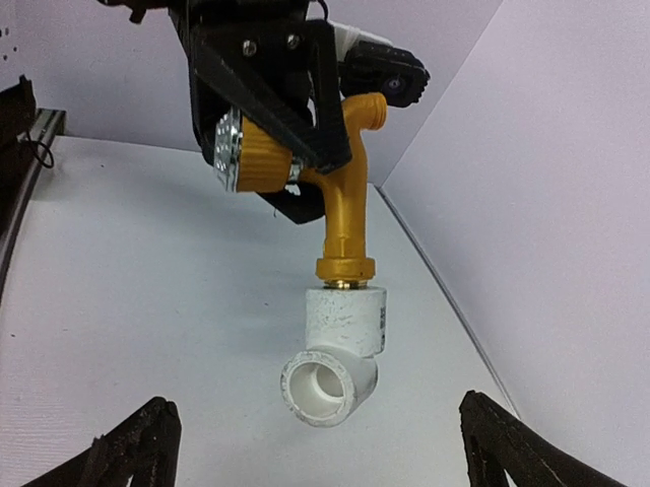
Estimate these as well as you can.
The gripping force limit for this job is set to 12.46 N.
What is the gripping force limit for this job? The gripping force limit is 12.46 N.
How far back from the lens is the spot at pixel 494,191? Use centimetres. It's roughly 63.0 cm from the lens.
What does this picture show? A black robotic gripper holds a gold-coloured faucet with a white elbow pipe fitting at its lower end, above a pale surface.
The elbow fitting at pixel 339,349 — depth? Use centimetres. Approximately 13.2 cm.
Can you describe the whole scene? A black mechanical gripper near the top holds a gold faucet upright, with a white elbow fitting joined to its lower end. Behind them are a pale flat surface and plain light-coloured walls. Two dark gripper fingertips poke in from the bottom of the view.
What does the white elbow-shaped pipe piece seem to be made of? It seems to be made of plastic.
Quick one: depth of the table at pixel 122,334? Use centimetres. I'd estimate 32.7 cm.
